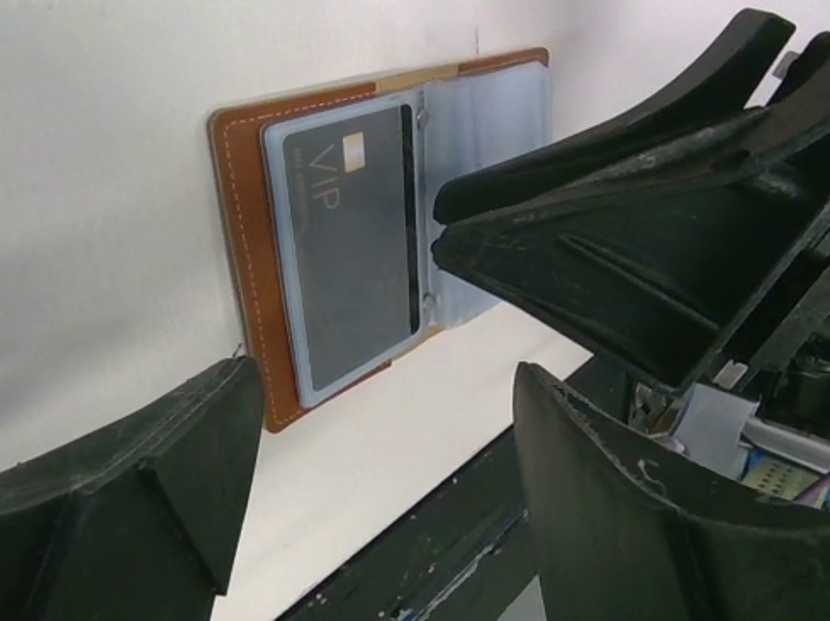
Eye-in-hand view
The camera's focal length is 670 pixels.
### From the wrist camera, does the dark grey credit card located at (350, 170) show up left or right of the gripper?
left

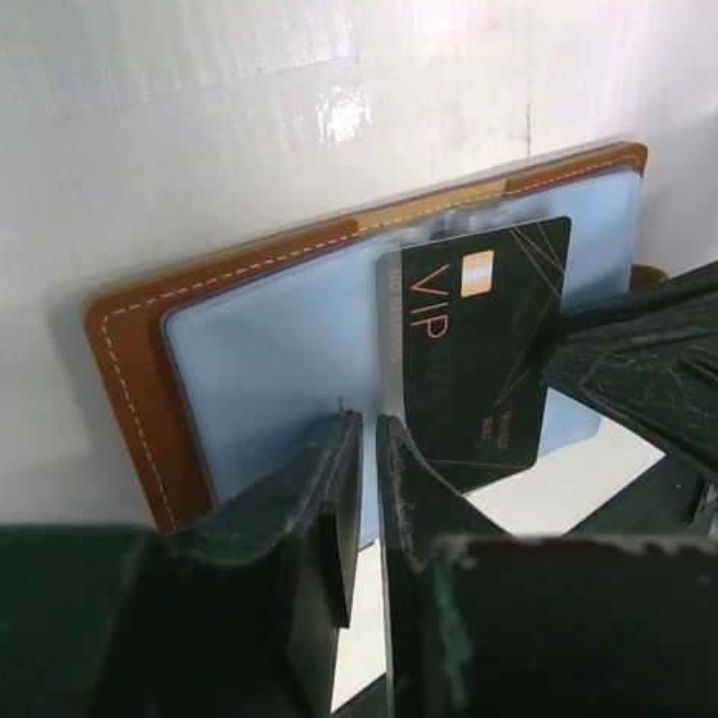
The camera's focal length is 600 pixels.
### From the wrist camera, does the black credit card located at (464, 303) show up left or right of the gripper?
right

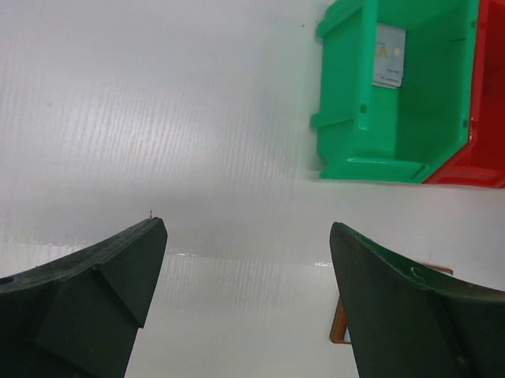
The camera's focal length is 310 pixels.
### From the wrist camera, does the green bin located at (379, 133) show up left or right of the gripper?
right

